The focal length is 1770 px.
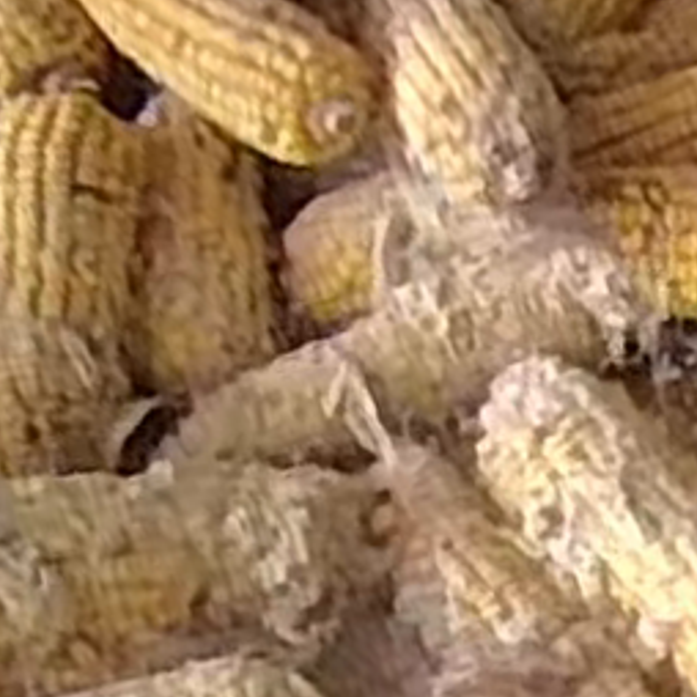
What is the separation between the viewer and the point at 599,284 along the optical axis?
0.610 meters

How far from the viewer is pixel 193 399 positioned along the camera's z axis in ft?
2.094

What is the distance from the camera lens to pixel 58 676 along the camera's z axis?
55.4 centimetres

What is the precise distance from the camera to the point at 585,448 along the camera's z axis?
0.574 meters

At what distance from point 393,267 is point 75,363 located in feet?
0.400

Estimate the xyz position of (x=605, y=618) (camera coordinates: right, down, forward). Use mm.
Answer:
(80, 84, 543)

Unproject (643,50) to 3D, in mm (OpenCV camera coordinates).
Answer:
(117, -118, 700)

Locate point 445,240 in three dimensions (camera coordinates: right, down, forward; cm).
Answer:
(3.6, -4.0, 65.3)

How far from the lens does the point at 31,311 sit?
621 millimetres

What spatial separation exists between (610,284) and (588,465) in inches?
2.86

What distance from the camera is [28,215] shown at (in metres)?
0.634

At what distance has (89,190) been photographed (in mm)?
646

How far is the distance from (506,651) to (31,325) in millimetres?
208

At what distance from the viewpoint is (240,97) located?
0.634 m

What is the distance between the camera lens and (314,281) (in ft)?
2.200
